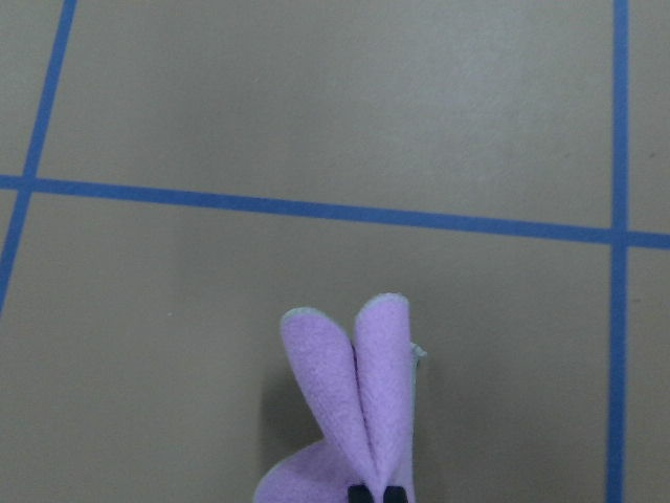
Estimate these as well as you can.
Depth-wise, the cloth near (350, 409) or the spot at (430, 414): which comes first?
Answer:
the cloth near (350, 409)
Depth-wise, the spot at (91, 106) or the spot at (422, 415): which comes first?
Answer:
the spot at (422, 415)
i need the depth for the spot at (460, 79)
Answer:
32.7 centimetres
What is the depth value of the spot at (335, 287)?
Answer:
30.4 centimetres
How far would I have to move to get from the cloth near (350, 409) to the spot at (335, 287) in a straight line?
Answer:
13.1 centimetres
How far away does the spot at (185, 312) sit from the point where this was shot?
Answer:
30.6 centimetres
Give me the range from the camera to the spot at (577, 232).
Answer:
30.2 centimetres
